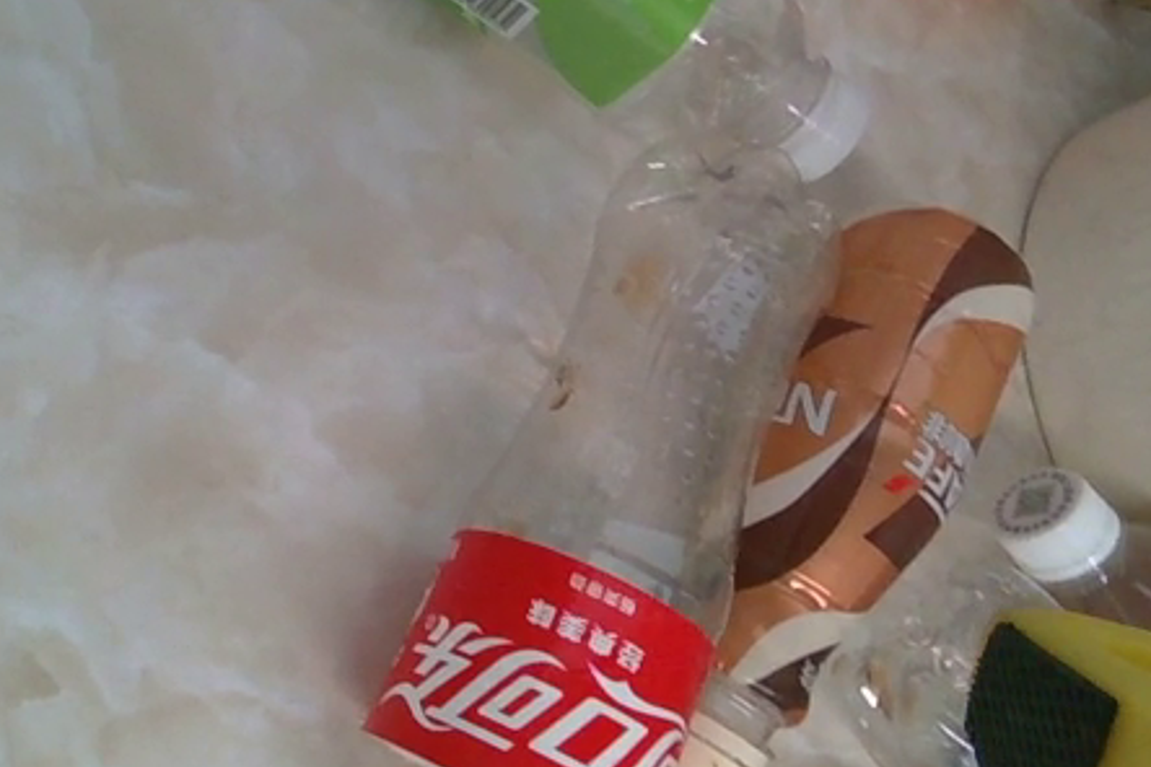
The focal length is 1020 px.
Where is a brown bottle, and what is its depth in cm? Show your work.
Pixel: (911, 351)
Edge pixels: (773, 700), (960, 217)
Apparent size = √((960 - 773)² + (700 - 217)²) = 518 px
True size ≈ 13.3 cm
Depth = focal length · true size / apparent size = 1020 · 13.3 / 518 = 26.2 cm
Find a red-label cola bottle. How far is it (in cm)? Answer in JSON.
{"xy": [543, 685], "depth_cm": 19.0}
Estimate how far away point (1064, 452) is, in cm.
34.9
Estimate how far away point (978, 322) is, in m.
0.26
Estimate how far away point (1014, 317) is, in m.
0.27
